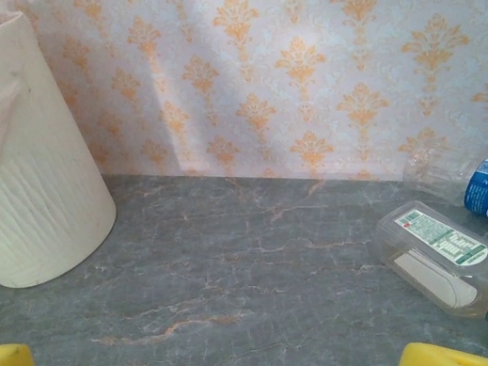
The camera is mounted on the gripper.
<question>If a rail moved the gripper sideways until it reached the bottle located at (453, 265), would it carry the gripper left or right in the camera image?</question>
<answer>right</answer>
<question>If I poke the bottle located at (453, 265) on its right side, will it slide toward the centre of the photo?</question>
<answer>yes</answer>
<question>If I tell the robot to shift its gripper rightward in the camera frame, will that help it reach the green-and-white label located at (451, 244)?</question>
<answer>yes</answer>
